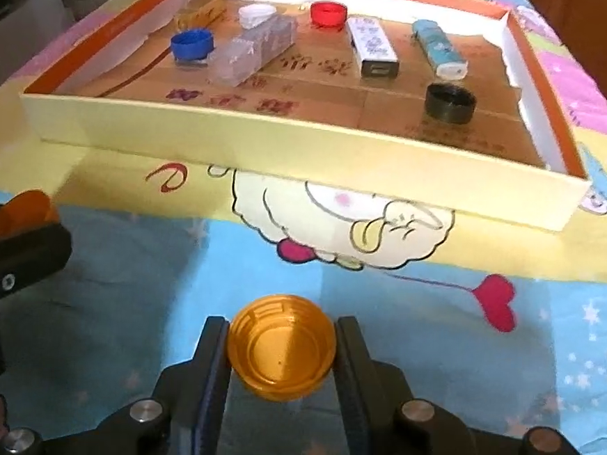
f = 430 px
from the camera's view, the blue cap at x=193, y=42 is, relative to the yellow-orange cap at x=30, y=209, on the right.
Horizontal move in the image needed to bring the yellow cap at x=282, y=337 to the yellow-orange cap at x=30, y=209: left.
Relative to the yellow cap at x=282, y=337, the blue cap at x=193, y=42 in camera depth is farther.
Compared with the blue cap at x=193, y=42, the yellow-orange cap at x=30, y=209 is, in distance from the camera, closer.
